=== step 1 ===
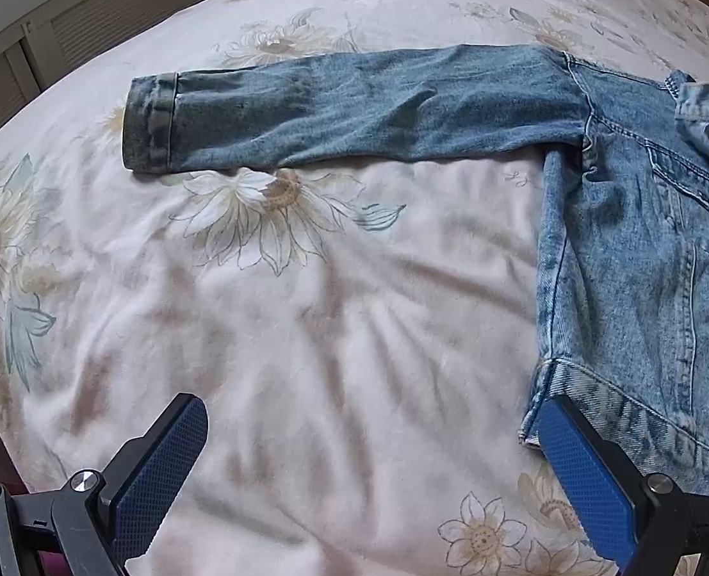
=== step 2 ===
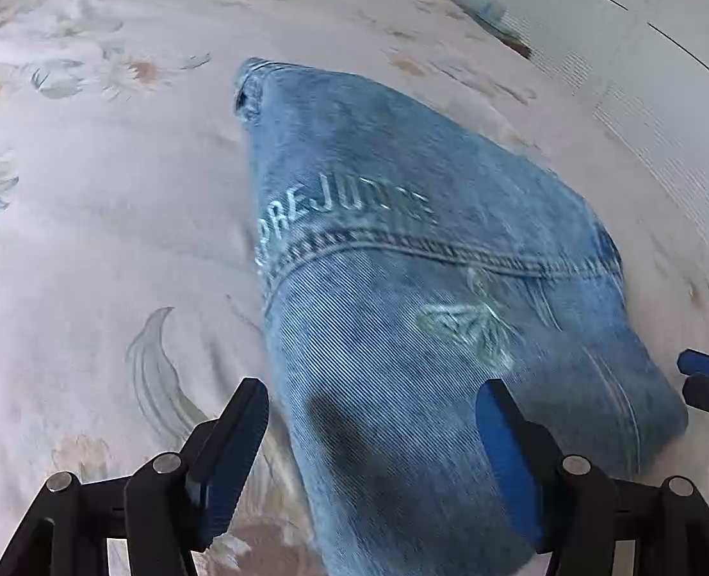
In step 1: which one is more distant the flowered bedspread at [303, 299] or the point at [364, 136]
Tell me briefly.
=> the point at [364, 136]
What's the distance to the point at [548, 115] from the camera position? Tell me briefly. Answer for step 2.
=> It's roughly 544 mm from the lens.
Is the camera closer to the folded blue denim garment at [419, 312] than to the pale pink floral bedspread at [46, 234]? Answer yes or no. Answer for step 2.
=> Yes.
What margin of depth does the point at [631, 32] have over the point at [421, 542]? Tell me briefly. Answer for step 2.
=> 841 mm, approximately.
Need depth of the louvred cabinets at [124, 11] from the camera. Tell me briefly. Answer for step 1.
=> About 790 mm from the camera.
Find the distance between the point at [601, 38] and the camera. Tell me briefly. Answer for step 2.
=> Depth: 1076 mm.
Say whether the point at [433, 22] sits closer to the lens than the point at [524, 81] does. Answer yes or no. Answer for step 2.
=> No.
